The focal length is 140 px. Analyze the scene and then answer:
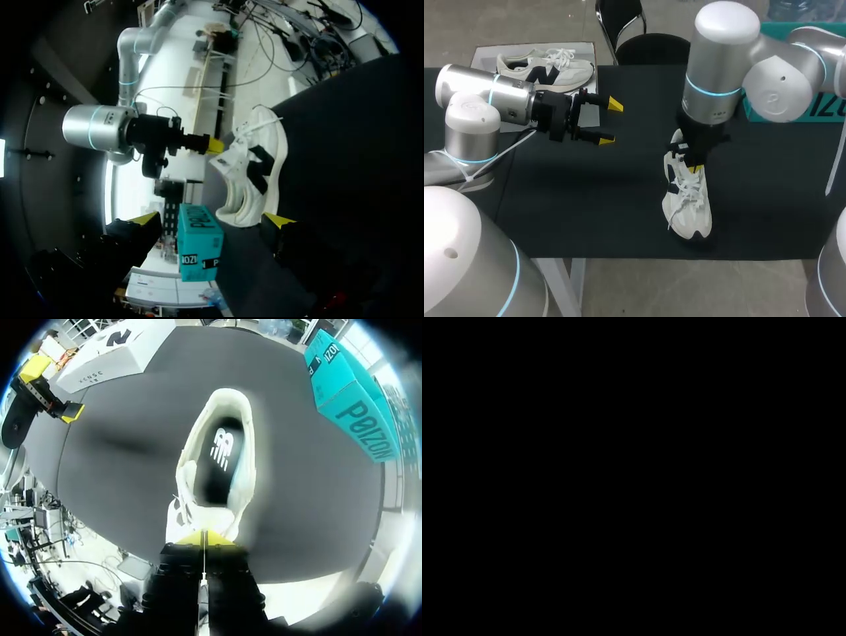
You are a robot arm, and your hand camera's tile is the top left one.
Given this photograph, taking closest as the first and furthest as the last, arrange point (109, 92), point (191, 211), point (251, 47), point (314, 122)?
point (314, 122) → point (191, 211) → point (251, 47) → point (109, 92)

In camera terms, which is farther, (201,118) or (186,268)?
(201,118)

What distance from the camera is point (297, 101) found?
0.781ft

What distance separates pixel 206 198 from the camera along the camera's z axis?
0.86 meters

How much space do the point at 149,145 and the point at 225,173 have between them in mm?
149

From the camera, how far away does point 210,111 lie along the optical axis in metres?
3.39

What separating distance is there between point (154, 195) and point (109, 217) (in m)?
1.30

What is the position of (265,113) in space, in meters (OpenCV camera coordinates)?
(0.120, -0.108, 0.281)

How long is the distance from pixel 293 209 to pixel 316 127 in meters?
0.16

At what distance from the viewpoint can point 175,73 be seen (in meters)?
3.19

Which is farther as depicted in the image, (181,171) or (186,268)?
(181,171)

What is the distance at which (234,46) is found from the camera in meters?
3.10

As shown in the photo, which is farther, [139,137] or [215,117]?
[215,117]

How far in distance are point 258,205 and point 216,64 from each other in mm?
4265

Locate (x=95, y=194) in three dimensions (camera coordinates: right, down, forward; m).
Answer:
(-2.673, 0.746, 2.312)

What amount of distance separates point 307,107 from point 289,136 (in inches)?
2.95

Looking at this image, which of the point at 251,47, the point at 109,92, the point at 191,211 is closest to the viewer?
the point at 191,211

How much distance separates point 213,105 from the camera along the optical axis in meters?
3.41

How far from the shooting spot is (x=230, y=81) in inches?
124.58

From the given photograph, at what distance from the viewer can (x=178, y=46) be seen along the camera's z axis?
318.3cm

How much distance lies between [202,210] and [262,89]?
1.83m

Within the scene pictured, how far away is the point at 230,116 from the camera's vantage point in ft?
9.51

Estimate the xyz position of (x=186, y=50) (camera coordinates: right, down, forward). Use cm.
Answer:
(-78.2, -344.9, 325.0)
